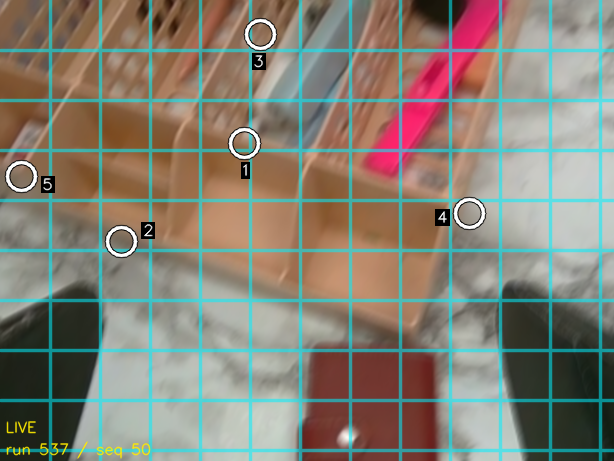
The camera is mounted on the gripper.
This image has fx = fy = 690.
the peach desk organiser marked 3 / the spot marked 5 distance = 182mm
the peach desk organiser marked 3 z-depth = 472mm
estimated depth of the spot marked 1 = 398mm
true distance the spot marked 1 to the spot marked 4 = 160mm
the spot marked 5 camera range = 414mm
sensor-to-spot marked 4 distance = 455mm
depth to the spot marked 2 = 477mm
